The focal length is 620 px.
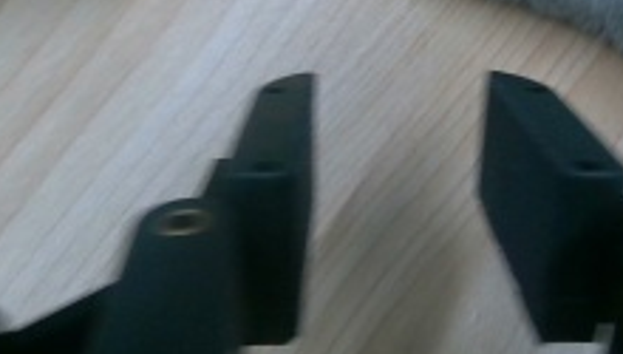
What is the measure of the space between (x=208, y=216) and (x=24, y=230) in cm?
6.6

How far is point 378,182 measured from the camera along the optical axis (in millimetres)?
123

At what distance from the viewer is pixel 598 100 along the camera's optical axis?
4.92 inches

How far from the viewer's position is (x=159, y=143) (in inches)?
5.07

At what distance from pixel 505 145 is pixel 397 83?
0.043 meters

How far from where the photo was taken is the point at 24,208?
127 mm

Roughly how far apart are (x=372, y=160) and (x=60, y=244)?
6.3 centimetres

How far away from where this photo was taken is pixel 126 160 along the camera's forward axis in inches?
5.05

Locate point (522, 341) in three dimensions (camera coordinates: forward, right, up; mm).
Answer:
(111, 39, -30)

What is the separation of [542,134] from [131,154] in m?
0.083

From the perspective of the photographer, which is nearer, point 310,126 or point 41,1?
point 310,126

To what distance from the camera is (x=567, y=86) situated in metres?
0.127

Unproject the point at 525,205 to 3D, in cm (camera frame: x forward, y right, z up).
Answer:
(8.4, 3.0, -0.4)

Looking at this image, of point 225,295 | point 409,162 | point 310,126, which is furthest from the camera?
point 409,162

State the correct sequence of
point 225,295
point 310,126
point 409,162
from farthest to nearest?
point 409,162
point 310,126
point 225,295

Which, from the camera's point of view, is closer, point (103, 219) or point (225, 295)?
point (225, 295)

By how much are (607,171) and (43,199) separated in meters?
0.104

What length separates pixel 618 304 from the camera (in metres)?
0.075

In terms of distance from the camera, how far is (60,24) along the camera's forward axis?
14.0 centimetres

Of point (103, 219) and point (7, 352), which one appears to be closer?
point (7, 352)

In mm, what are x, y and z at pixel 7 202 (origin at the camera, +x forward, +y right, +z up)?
(127, -60, -5)

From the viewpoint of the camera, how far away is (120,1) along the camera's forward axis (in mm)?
141
